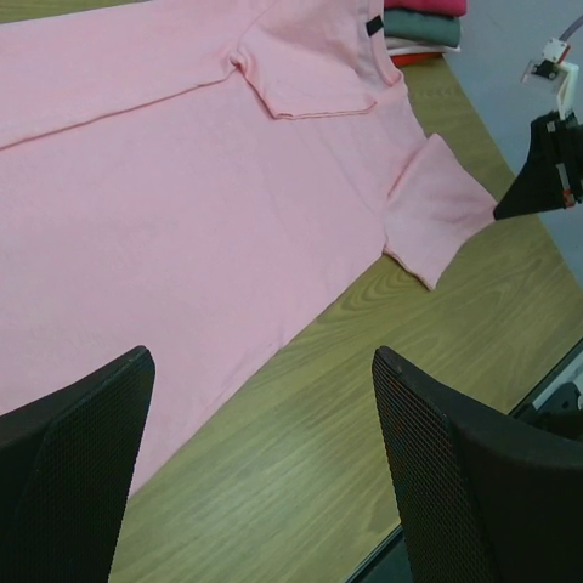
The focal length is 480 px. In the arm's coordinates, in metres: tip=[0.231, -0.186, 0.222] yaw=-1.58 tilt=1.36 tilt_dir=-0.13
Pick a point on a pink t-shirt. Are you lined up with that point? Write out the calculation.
Pink t-shirt: pixel (170, 176)
Spot straight below the gripper: (116, 446)
Offset right in the image ≈ 0.011 m
Offset up in the image ≈ 0.222 m
Image right, in the arm's axes = (cos(yaw), sin(yaw)) = (cos(-1.58), sin(-1.58)) = (-0.009, -1.000)
Image up, in the arm's axes = (-sin(yaw), cos(yaw)) = (1.000, -0.009)
Move = offset right × image right + offset up × image up = 0.011 × (-0.009, -1.000) + 0.222 × (1.000, -0.009) = (0.222, -0.013) m
Goal = tip + move = (0.231, -0.186) + (0.222, -0.013) = (0.453, -0.199) m
Length of the move = √(0.222² + (-0.013)²) = 0.222 m
Lined up (within 0.02 m)? 0.222 ≥ 0.02, so no
